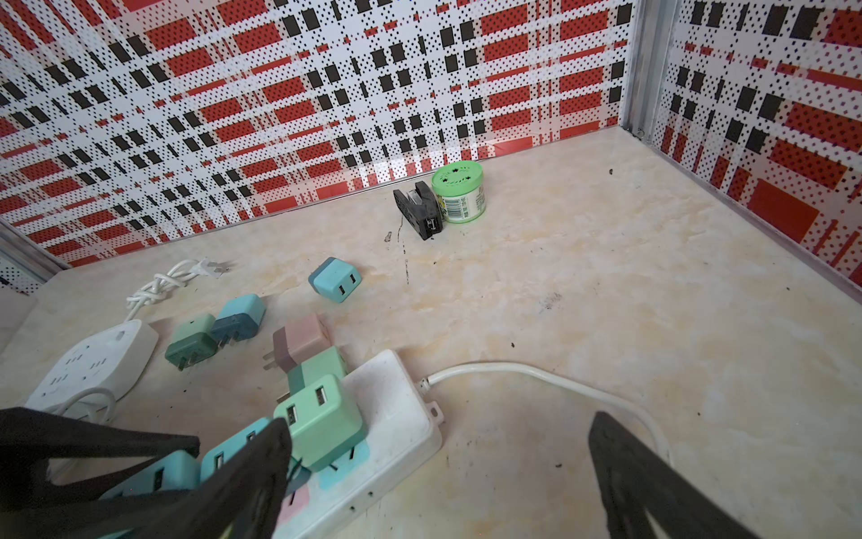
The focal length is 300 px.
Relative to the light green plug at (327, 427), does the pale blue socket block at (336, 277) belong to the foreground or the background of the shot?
The background.
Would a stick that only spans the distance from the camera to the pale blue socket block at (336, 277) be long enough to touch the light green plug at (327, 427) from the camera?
Yes.
